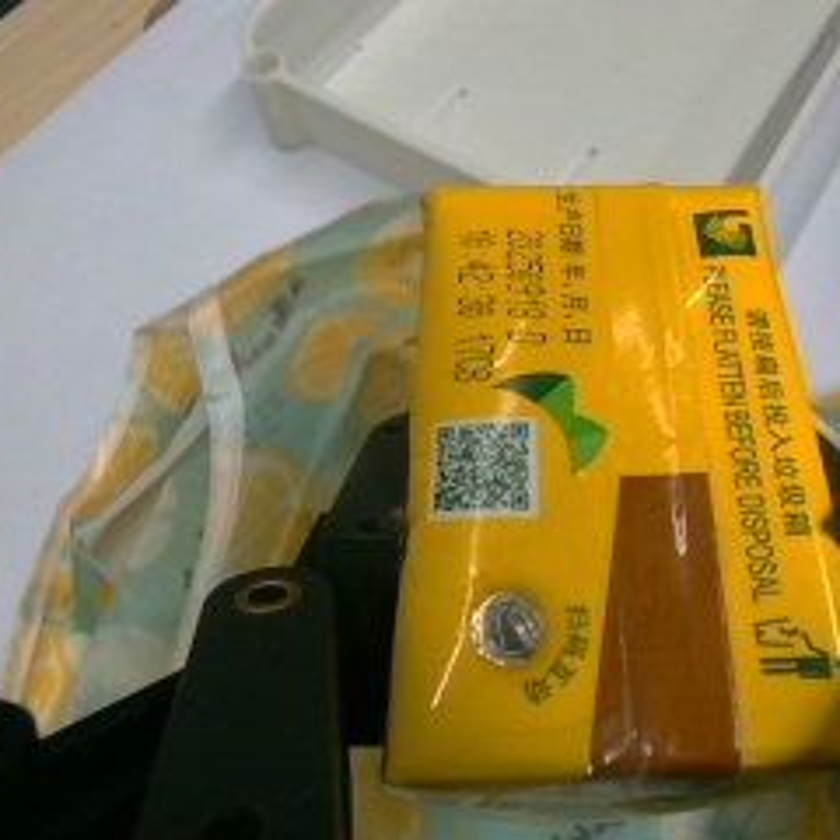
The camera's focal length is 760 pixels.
Operator: For my lab report, what is the width of the yellow carton (millimetres)? Tell me briefly.
Robot: About 41 millimetres across.
Operator: What is the real-world size of the yellow carton at its longest (millimetres)? Tell me briefly.
Robot: close to 65 millimetres
